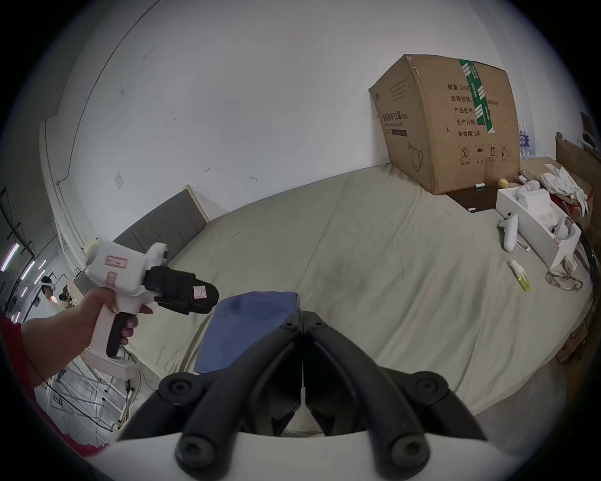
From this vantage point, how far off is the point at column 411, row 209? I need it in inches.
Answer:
19.2 inches.
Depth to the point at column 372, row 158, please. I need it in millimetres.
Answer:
1011 millimetres.
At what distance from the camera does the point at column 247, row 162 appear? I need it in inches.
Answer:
45.0 inches.
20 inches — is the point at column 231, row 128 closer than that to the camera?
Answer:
No.
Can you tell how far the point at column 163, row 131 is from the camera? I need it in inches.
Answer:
40.1 inches.
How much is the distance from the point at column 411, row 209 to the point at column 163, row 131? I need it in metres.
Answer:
1.805 metres.
